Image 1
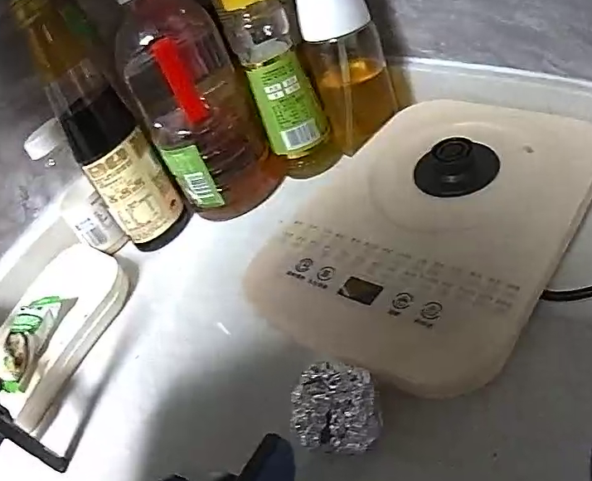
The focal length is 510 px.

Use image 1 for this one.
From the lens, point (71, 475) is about 12.0 in away.
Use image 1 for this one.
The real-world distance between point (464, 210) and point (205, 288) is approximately 7.7 in.
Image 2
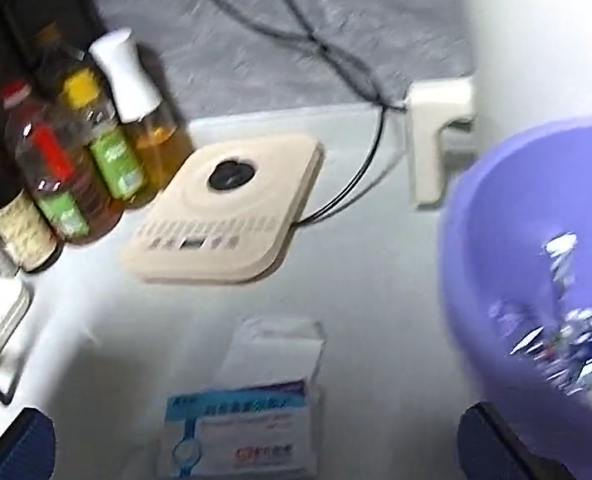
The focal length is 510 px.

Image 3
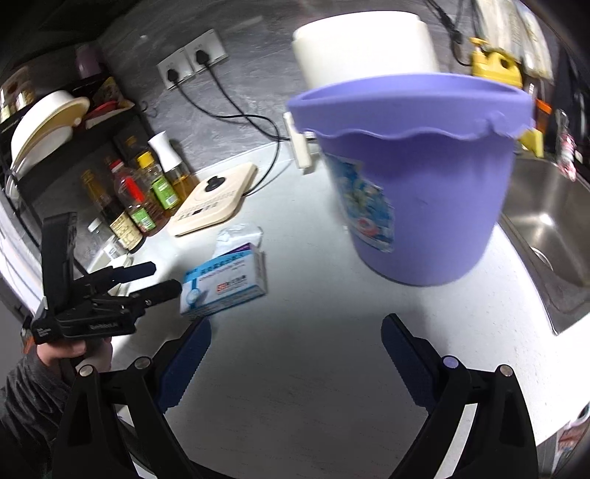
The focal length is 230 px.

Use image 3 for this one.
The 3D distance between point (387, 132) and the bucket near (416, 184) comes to 1.5 in.
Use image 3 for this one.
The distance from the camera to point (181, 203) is 21.4 in.
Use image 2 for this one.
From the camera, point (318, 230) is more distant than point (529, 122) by 8.6 in.
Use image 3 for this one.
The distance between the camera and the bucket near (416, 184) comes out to 4.2 in.
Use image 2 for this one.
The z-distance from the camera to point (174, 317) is 18.0 in.
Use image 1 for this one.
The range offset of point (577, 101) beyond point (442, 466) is 3.7 in.
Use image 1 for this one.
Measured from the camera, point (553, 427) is 8.0 in away.
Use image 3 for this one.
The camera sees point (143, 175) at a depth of 17.7 in.
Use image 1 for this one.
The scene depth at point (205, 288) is 14.9 in.
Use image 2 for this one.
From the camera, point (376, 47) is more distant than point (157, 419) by 5.7 in.
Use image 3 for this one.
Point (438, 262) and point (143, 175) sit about 24.0 in from each other.
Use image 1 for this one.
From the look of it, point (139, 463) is 11.3 in from the camera.
